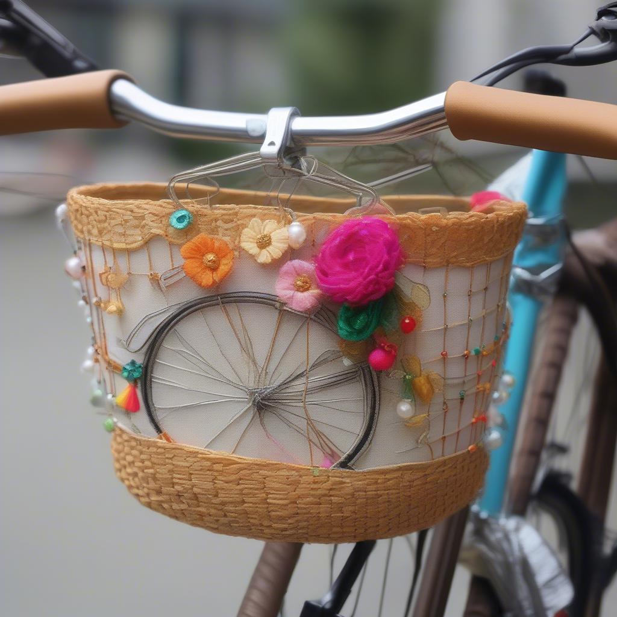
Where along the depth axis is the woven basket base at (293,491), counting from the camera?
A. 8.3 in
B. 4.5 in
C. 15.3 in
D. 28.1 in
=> D
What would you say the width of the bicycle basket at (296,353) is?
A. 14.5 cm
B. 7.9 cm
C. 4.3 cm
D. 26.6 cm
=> D
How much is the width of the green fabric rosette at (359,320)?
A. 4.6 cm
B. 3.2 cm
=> B
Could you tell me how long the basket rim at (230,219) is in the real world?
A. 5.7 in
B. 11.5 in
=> B
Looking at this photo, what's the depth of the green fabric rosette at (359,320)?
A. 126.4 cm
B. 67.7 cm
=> B
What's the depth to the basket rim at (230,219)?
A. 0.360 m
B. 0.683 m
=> B
